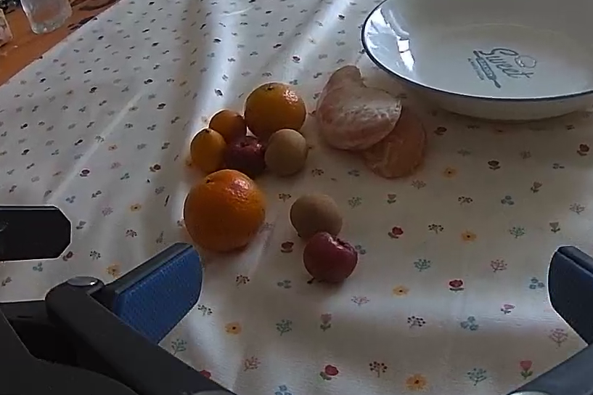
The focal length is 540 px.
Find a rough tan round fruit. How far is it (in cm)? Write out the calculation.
Position in the image: (314, 214)
Endpoints: (289, 217), (340, 213)
Span in pixels = √((340 − 289)² + (217 − 213)²) = 51 px
Physical span ≈ 2.6 cm
Depth = focal length × physical span ÷ span in pixels = 540 × 2.6 ÷ 51 = 27.5 cm
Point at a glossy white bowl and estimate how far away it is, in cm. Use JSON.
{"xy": [496, 46], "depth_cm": 41.4}
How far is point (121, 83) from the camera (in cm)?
43.9
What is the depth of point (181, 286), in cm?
11.4
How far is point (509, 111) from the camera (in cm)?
30.4
